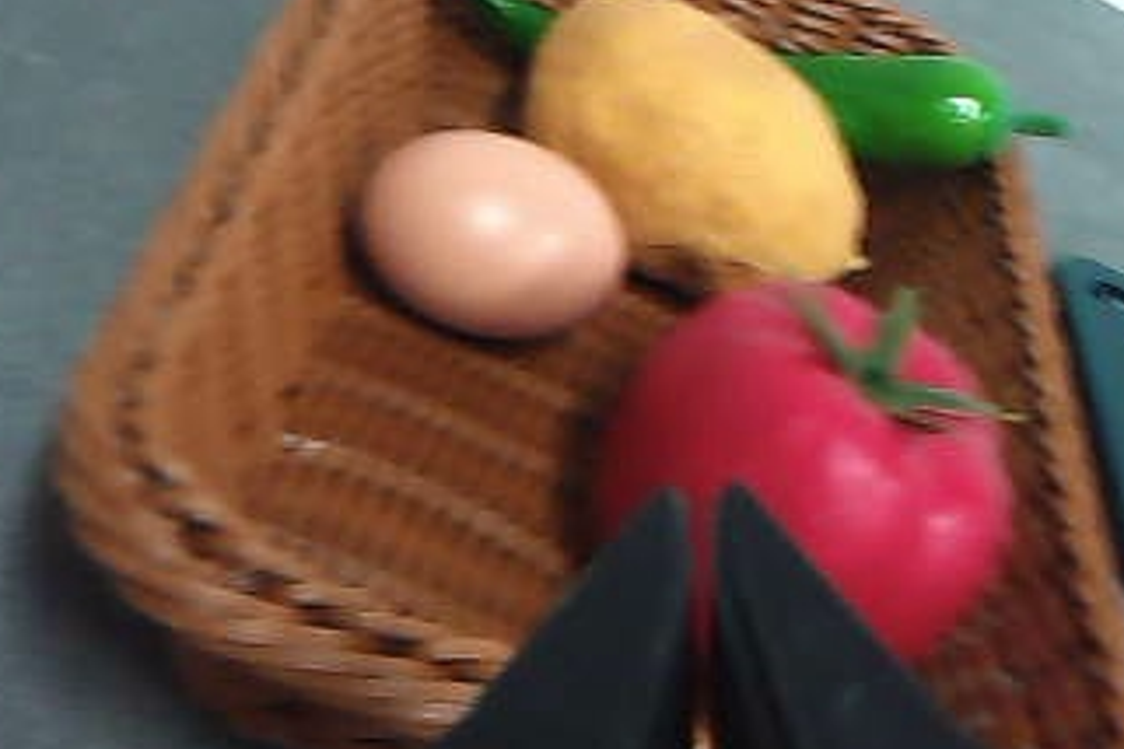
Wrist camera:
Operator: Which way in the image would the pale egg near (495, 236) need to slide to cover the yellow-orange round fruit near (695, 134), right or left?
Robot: right
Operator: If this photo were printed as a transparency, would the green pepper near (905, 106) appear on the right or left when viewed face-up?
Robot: right
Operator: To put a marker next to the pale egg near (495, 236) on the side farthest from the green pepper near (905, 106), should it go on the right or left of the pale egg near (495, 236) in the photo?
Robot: left
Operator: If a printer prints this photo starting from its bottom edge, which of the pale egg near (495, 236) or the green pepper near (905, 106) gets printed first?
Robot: the pale egg
